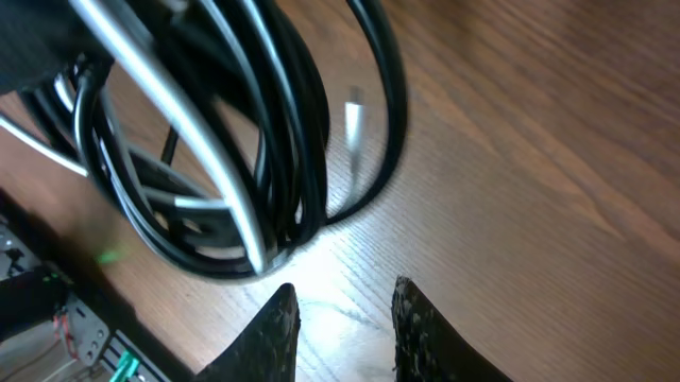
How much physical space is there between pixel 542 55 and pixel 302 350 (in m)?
0.329

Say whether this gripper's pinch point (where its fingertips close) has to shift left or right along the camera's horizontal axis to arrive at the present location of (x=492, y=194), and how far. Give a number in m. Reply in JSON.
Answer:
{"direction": "right", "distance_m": 0.122}

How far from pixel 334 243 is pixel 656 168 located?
244 mm

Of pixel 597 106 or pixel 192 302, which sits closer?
pixel 597 106

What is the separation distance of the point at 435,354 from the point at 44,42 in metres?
0.105

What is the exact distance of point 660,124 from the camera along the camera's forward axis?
230 mm

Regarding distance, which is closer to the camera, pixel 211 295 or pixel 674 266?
pixel 674 266

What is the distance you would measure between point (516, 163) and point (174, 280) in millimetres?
359

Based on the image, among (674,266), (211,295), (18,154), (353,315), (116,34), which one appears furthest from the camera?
(18,154)

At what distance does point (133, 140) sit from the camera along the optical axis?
37.0 centimetres

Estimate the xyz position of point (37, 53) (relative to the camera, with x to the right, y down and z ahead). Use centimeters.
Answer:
(-6.8, -3.1, 7.7)

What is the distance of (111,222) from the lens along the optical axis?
1.305ft

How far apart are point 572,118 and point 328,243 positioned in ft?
0.706

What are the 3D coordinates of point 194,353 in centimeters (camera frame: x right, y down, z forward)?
(-16.1, 18.6, 38.8)

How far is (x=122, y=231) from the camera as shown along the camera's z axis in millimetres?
394

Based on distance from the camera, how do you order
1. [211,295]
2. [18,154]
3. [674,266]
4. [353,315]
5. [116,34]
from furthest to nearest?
1. [18,154]
2. [211,295]
3. [353,315]
4. [674,266]
5. [116,34]

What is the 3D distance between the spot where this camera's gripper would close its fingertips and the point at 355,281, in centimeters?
22.5

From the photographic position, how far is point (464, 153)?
27.0 centimetres

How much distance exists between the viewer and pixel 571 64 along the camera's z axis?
0.241m

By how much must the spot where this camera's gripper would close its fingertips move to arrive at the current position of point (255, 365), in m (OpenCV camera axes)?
(-0.013, -0.006, -0.038)

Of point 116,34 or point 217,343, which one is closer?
point 116,34

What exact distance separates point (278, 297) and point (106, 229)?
40.9 centimetres

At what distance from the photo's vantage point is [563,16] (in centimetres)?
23.8

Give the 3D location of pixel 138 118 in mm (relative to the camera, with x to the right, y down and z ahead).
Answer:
(-210, -76, 364)

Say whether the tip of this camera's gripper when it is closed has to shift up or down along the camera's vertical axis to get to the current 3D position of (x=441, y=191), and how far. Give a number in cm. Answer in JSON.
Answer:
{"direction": "up", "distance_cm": 3.3}

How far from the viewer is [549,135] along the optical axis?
0.822ft

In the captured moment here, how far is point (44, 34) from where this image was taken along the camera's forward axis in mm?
76
